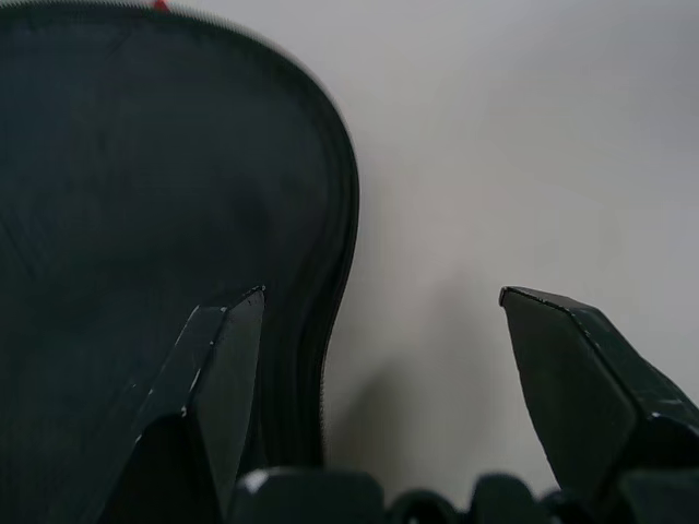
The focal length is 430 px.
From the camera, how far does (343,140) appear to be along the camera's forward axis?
166mm

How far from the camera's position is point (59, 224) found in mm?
152

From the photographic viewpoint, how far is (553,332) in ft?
0.26

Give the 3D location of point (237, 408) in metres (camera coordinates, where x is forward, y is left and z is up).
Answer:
(0.075, 0.019, -0.025)

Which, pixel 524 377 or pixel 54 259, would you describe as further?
pixel 54 259

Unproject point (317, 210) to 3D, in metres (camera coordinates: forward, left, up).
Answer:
(0.147, 0.011, 0.019)

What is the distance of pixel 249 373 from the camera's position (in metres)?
0.09

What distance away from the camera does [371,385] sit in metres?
0.13

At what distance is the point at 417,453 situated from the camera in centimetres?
11.9

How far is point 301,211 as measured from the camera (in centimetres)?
14.7

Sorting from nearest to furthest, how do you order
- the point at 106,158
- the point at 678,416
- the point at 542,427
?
the point at 678,416 < the point at 542,427 < the point at 106,158

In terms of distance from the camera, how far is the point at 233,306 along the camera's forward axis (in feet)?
0.26

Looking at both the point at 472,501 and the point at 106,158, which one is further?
the point at 106,158

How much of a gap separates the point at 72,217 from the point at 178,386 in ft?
0.41

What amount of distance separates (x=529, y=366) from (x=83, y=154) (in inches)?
6.79

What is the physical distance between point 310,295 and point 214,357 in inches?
2.66

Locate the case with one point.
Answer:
(143, 197)

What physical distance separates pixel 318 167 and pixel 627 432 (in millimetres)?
122
